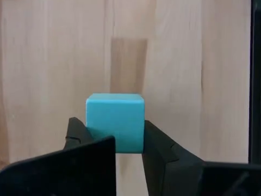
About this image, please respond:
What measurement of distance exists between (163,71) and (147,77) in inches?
0.64

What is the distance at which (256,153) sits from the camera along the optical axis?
6.31 inches

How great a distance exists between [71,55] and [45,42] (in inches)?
0.88

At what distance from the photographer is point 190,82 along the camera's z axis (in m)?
0.16

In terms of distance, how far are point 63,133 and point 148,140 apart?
0.266 ft

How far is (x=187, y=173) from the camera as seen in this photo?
0.148 feet

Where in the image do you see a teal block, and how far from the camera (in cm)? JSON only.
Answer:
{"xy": [115, 120], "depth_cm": 9.0}

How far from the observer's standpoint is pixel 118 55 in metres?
0.15

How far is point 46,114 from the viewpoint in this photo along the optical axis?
13.4cm

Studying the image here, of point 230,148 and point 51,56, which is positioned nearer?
point 51,56

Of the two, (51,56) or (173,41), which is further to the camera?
(173,41)

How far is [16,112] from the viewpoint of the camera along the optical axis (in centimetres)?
13.0

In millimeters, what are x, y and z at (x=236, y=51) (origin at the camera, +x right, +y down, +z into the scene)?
(98, -44, 169)

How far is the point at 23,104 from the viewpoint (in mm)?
131

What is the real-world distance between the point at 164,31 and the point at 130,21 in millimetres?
31

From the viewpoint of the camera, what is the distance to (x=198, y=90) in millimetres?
161

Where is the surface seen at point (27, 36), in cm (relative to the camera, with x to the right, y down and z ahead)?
(-8.0, -4.8, 13.3)
